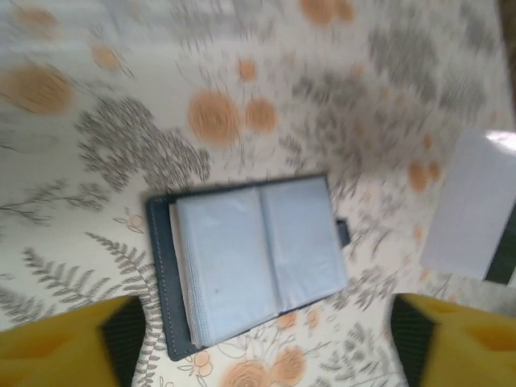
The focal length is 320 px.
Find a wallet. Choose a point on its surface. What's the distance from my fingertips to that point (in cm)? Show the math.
Where the fingertips would meet: at (266, 308), depth ≈ 9.4 cm
Wallet: at (247, 254), depth ≈ 22.1 cm
Forward = object depth − fingertip depth = 22.1 − 9.4 = 12.7 cm
Right of the fingertips ≈ -1.1 cm
Down from the fingertips ≈ 0.8 cm
Straight-line distance = √(forward² + right² + down²) = √(12.7² + (-1.1)² + 0.8²) = 12.8 cm
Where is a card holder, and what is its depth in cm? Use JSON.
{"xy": [180, 346], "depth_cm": 19.5}
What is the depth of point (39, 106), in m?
0.17
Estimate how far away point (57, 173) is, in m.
0.17
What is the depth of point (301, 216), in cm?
25.0
